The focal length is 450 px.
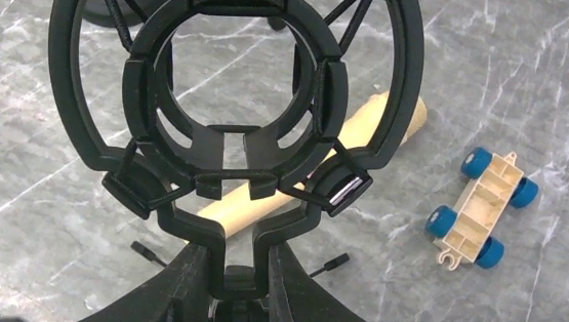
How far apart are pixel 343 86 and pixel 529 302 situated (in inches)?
14.79

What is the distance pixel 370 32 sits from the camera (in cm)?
44.9

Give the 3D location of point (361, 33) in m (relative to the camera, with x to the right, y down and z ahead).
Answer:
(0.074, -0.123, 0.447)

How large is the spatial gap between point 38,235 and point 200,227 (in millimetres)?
300

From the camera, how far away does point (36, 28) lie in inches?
16.13

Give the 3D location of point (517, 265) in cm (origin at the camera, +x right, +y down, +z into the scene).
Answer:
(20.9, 9.4, 40.7)

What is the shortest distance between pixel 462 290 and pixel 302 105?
0.329 meters

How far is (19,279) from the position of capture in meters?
0.352

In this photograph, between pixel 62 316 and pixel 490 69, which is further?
pixel 490 69

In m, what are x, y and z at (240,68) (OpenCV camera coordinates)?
(-0.042, -0.087, 0.423)

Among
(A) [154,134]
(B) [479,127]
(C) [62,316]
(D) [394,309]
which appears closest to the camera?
(A) [154,134]

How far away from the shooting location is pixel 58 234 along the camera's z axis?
0.365 m

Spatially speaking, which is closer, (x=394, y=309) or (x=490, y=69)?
(x=394, y=309)

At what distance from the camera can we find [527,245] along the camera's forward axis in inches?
16.27

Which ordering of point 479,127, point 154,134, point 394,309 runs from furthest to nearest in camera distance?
point 479,127
point 394,309
point 154,134

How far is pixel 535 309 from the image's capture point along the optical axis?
15.70 inches

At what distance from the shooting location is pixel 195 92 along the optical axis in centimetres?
41.2

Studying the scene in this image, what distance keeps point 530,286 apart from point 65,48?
1.399ft

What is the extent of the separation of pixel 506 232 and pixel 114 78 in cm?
38.7

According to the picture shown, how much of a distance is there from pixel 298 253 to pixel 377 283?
74mm

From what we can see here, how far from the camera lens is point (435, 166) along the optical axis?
0.421m

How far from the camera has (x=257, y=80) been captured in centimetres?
42.2

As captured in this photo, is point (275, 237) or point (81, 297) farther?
point (81, 297)
